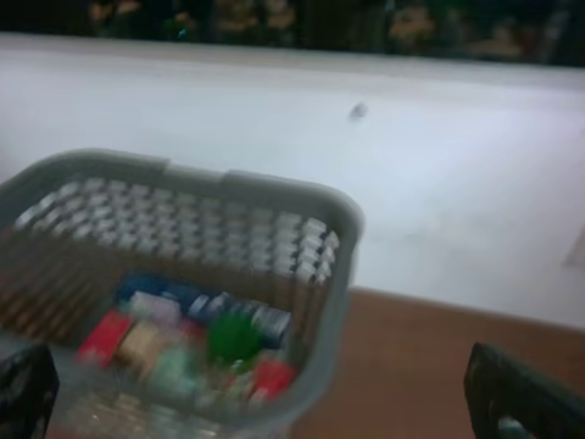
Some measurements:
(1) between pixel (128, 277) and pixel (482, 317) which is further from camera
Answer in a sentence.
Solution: Of pixel (128, 277) and pixel (482, 317), the more distant from the viewpoint is pixel (482, 317).
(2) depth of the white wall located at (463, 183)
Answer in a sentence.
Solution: The camera is separated from the white wall located at (463, 183) by 58.3 centimeters.
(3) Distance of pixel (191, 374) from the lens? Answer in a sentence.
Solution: Pixel (191, 374) has a depth from the camera of 50.6 centimeters.
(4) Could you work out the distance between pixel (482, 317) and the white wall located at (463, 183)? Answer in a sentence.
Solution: Pixel (482, 317) and the white wall located at (463, 183) sit about 26.3 centimeters from each other.
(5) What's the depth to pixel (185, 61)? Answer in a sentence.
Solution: The image puts pixel (185, 61) at a depth of 55.9 centimeters.
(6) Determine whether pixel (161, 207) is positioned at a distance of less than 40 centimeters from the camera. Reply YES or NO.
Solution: NO.
